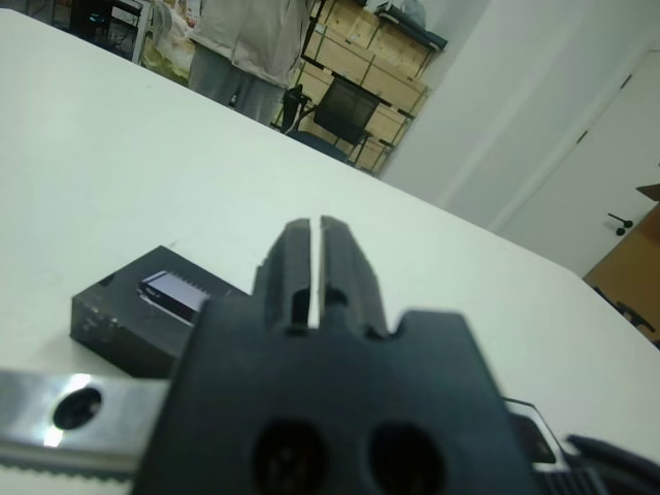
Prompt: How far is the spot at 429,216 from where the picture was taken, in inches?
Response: 22.0 inches

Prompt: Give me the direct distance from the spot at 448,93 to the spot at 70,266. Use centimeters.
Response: 218.4 centimeters

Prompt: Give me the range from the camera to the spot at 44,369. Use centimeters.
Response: 11.2 centimeters

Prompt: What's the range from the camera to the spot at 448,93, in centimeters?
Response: 186.3 centimeters

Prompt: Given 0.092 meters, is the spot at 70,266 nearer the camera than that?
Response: no

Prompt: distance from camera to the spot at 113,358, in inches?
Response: 4.7 inches

